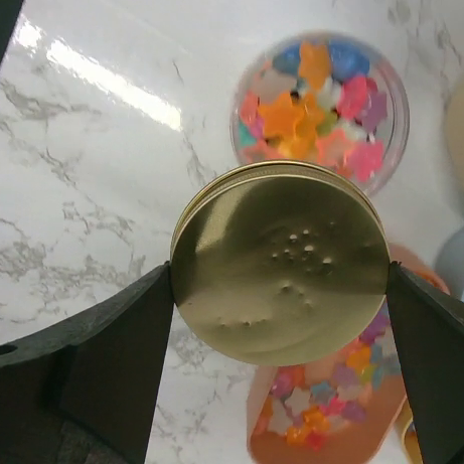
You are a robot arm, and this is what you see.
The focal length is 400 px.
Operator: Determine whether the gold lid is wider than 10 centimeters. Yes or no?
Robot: No
